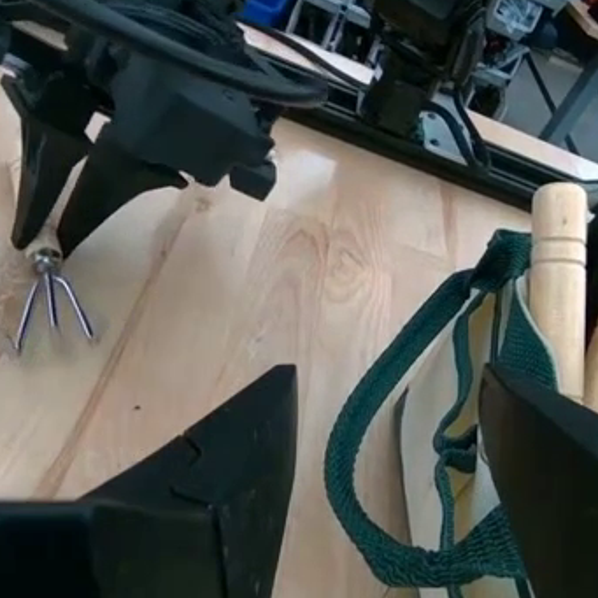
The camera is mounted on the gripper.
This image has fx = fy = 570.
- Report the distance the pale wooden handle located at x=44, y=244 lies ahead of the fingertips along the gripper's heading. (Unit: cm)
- 17.7 cm.
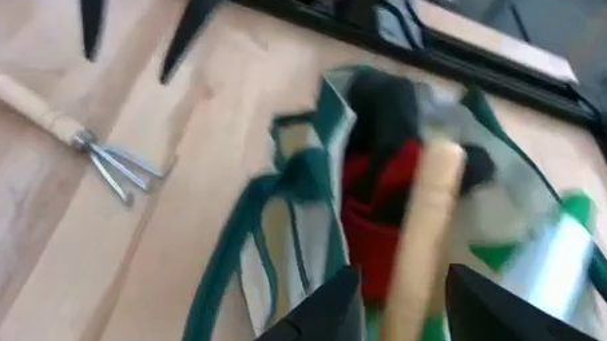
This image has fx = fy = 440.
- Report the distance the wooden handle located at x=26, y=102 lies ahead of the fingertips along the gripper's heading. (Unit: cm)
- 19.2 cm.
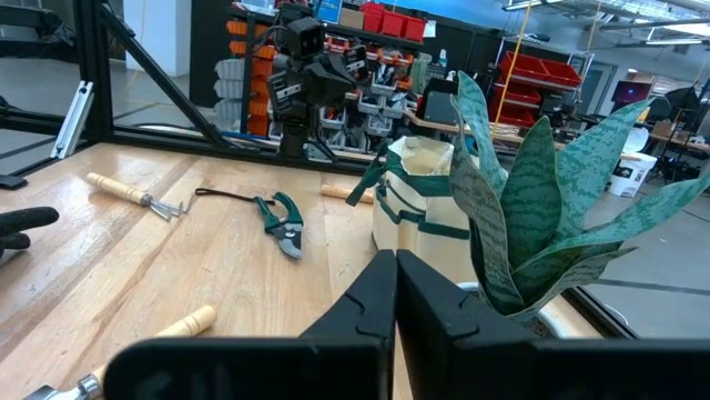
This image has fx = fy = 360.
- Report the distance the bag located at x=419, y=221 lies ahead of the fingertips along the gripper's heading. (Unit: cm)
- 22.5 cm.
